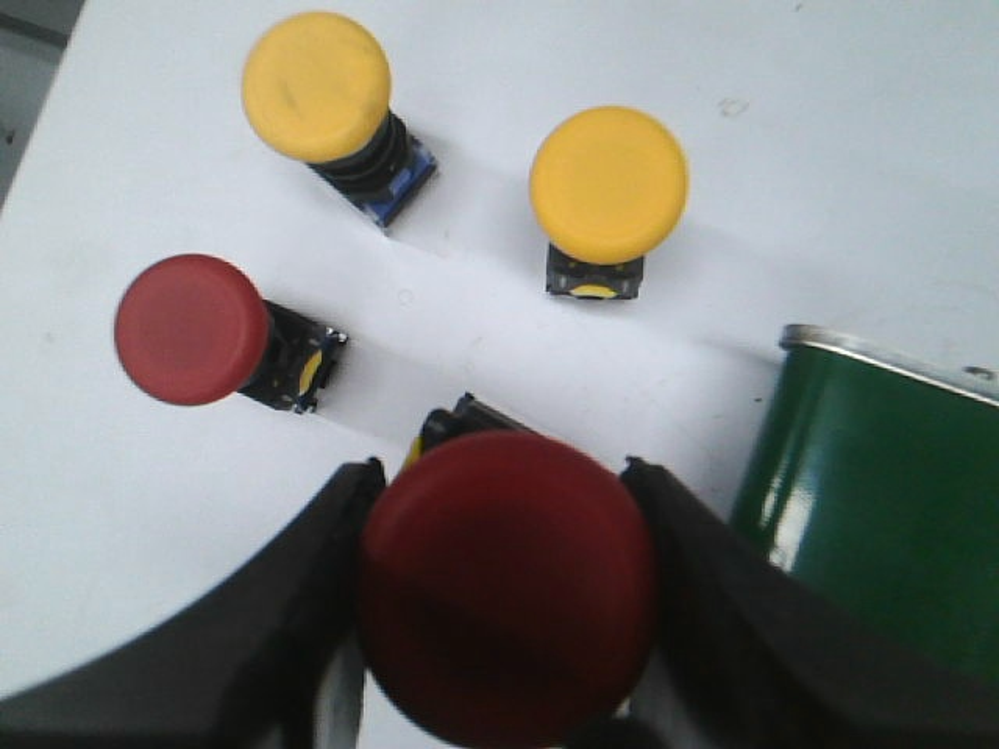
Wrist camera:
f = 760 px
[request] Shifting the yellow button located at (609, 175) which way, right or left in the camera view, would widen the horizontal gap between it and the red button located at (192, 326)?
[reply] right
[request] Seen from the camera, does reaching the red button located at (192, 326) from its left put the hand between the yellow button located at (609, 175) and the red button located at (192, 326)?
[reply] no
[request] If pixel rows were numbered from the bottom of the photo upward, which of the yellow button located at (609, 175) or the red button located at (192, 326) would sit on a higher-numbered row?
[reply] the yellow button
